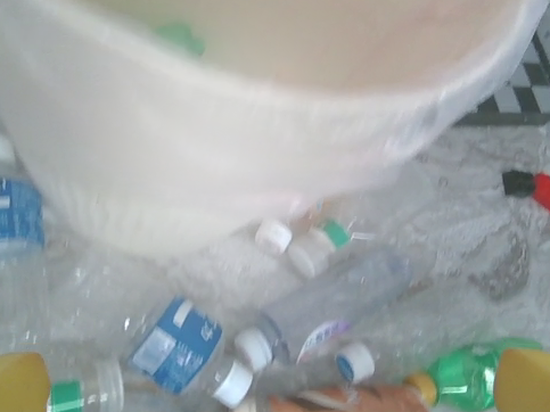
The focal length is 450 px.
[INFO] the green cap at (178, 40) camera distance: 41.7 cm
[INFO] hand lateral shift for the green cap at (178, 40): 8.5 cm left
